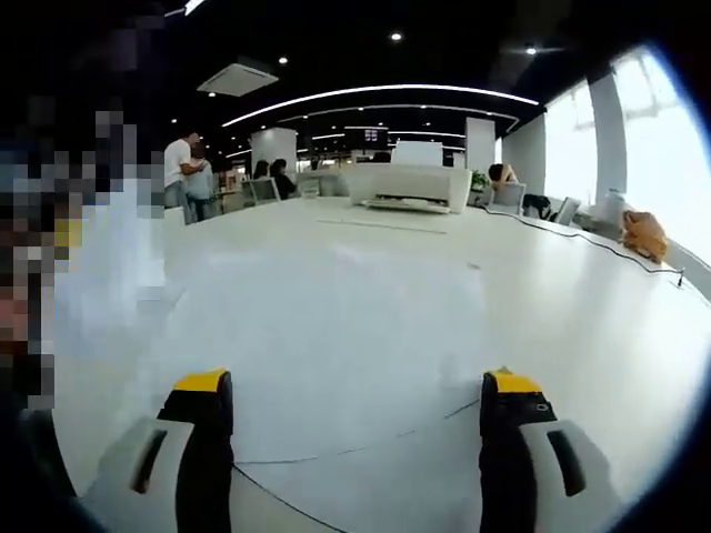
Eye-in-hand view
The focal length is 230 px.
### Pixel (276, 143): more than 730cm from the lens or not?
no

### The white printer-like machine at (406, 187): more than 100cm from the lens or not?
no

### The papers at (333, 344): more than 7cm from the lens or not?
yes

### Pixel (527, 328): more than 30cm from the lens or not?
no

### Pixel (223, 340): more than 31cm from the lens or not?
no

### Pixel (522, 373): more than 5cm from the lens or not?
yes

